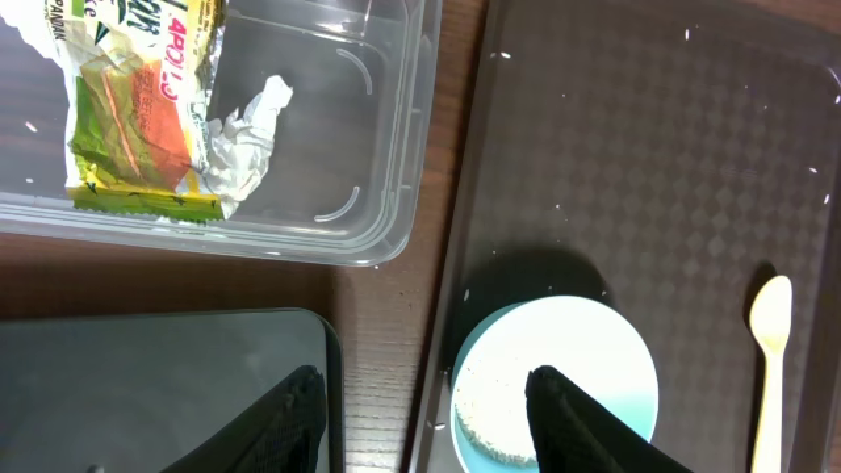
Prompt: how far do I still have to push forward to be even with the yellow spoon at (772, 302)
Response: Roughly 17.6 cm ahead of the tips.

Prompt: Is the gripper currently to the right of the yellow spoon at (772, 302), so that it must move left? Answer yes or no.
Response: no

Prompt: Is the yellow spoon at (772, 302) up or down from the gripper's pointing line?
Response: It's down in the gripper's frame.

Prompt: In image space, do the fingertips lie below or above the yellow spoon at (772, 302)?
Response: The fingertips appear below the yellow spoon at (772, 302) in the photo.

